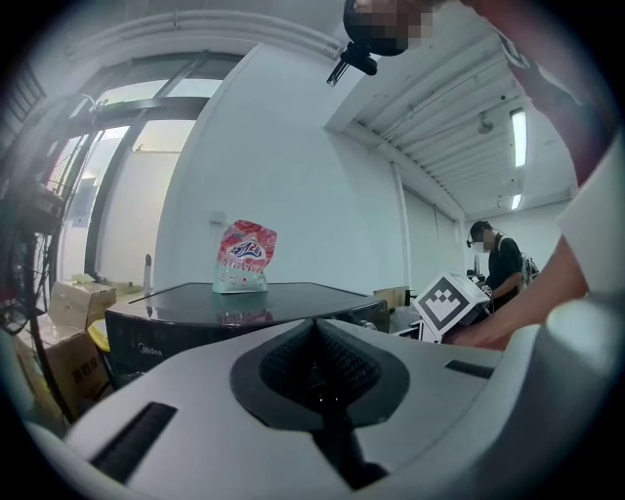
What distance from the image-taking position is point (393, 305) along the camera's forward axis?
1.452 meters

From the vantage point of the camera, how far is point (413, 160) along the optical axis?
6.695ft

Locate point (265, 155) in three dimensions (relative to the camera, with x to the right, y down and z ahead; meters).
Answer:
(-0.385, -0.758, 1.050)

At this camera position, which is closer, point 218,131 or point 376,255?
point 218,131

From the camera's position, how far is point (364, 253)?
1399 millimetres

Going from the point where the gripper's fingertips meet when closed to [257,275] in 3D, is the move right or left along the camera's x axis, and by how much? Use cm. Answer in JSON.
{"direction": "left", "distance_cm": 18.6}

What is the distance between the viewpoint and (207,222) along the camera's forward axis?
0.836 metres

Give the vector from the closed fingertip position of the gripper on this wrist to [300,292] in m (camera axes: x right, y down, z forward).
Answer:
(-0.049, 0.089, 0.362)

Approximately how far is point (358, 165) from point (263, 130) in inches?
42.61

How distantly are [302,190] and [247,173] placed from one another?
0.448 metres

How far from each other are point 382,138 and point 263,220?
2.012m

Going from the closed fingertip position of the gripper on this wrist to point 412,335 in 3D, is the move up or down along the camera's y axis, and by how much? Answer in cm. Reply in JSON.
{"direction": "down", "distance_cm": 7.1}

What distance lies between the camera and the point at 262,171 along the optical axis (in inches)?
40.54

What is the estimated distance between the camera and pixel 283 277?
102.2 cm

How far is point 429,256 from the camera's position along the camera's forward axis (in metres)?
2.400

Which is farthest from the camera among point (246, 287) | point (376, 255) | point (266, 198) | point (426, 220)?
point (426, 220)

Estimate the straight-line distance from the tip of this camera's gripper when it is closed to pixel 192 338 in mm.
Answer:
197

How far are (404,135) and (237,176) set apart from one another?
87.18 inches

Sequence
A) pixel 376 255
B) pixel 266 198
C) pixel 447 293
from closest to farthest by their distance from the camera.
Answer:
1. pixel 447 293
2. pixel 266 198
3. pixel 376 255

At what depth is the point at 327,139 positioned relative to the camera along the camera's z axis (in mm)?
1375

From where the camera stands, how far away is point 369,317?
0.300 meters

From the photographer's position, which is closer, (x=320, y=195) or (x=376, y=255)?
(x=320, y=195)

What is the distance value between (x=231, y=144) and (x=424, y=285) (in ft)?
10.644

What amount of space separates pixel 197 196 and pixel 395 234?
2019 mm

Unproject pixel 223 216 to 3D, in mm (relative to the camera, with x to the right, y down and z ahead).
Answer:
(-593, -219, 880)

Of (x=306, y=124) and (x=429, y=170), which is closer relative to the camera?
(x=306, y=124)

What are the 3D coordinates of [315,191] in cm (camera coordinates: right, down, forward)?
(2.7, -49.5, 122.2)
